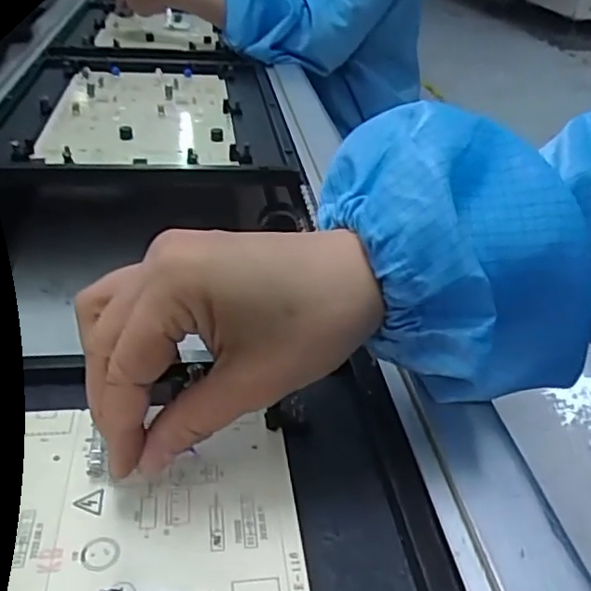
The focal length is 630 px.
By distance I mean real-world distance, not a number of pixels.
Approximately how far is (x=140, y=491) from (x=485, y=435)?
5.86 inches

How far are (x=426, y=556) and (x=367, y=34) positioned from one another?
2.425 ft

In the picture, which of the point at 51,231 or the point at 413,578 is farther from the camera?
the point at 51,231

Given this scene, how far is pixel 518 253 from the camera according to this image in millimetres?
244

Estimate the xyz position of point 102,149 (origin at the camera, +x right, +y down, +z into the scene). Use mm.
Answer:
(-164, -124, 531)

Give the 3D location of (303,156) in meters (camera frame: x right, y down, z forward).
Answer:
(0.007, -0.124, 0.558)

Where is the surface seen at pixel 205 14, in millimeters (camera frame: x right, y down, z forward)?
(-118, -367, 820)

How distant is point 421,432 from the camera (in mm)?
280

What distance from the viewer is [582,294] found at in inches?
10.44

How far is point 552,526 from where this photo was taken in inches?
9.42

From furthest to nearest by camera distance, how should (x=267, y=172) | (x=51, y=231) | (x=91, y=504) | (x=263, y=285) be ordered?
1. (x=51, y=231)
2. (x=267, y=172)
3. (x=91, y=504)
4. (x=263, y=285)

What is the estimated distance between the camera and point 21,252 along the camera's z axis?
679 mm

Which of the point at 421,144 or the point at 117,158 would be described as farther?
the point at 117,158

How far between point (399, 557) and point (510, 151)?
0.164 metres

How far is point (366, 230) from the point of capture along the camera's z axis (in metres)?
0.231

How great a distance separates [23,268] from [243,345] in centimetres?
55.3

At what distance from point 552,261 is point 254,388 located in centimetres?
12.8

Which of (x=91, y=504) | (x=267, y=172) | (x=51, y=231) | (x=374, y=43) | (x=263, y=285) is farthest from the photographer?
(x=374, y=43)

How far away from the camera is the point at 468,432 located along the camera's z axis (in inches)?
10.98

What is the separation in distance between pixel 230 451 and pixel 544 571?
129 mm

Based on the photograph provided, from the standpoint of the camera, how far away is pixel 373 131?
27.6 centimetres

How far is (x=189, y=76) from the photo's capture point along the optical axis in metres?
0.717

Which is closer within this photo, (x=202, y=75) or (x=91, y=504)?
(x=91, y=504)
